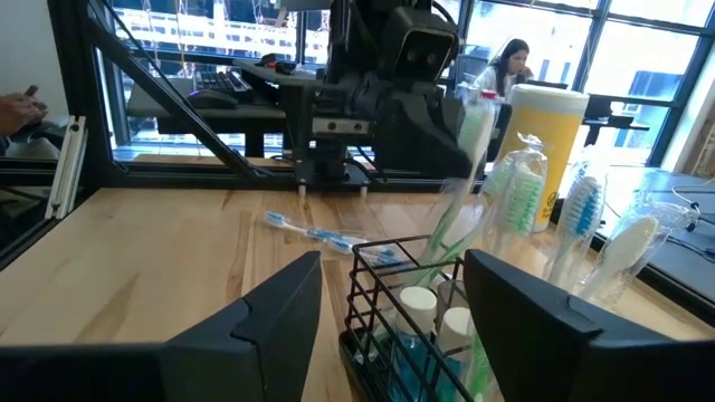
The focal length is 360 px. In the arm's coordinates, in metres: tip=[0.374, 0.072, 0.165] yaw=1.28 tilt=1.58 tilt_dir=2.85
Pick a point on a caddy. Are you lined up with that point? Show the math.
Caddy: at (404, 302)
Where the gripper would land if it went straight down: below the picture
Gap right in the picture ≈ 0.017 m
Gap up in the picture ≈ 0.084 m
Picture right, in the arm's axes = (cos(yaw), sin(yaw)) = (cos(1.28), sin(1.28)) = (0.287, 0.958)
Picture up, in the arm's axes = (-sin(yaw), cos(yaw)) = (-0.958, 0.287)
Move = gap right × picture right + gap up × picture up = 0.017 × (0.287, 0.958) + 0.084 × (-0.958, 0.287) = (-0.076, 0.040) m
New position = tip + move = (0.374, 0.072) + (-0.076, 0.040) = (0.298, 0.112) m
Length of the move = √((-0.076)² + 0.040²) = 0.086 m
Lined up (within 0.02 m)? 0.086 ≥ 0.02, so no
